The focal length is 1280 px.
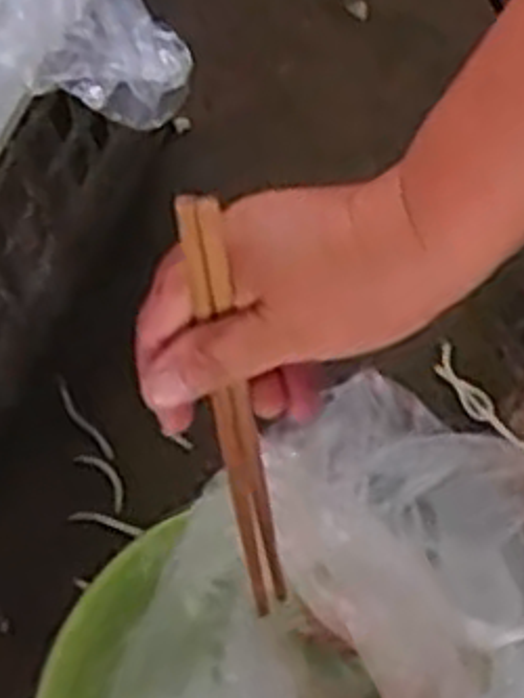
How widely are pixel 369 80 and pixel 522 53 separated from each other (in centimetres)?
46.6

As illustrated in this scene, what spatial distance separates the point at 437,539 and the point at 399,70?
40.3cm

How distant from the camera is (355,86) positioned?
0.845m

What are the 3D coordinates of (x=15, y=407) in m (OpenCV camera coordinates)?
(-0.132, 0.030, 0.710)

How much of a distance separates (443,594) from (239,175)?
331 millimetres

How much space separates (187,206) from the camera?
41.7 cm

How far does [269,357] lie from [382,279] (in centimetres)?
5.1

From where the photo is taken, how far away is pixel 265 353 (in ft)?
1.484

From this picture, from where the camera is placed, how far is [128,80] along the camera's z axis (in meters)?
0.465

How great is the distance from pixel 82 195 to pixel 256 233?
0.966 feet

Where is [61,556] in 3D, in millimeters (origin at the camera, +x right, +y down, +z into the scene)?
(-104, 107, 697)

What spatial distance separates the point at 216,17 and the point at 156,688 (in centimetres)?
42.7

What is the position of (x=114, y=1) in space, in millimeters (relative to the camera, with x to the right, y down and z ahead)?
(-54, -125, 455)

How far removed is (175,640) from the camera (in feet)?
1.941

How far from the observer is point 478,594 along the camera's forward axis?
1.785 ft

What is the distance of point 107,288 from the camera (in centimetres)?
78.2

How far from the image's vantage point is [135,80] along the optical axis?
46.2 centimetres

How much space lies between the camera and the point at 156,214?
77.4cm
